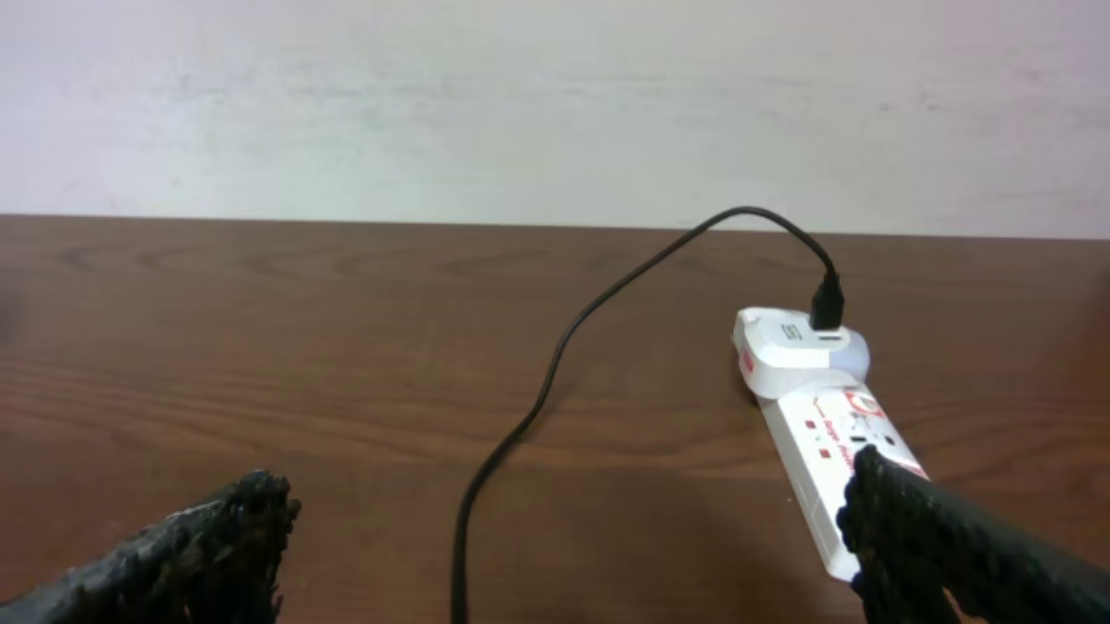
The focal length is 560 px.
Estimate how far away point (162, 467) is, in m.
0.320
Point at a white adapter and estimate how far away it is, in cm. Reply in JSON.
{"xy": [803, 364], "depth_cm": 32.5}
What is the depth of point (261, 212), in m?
0.632
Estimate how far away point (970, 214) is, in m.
0.592
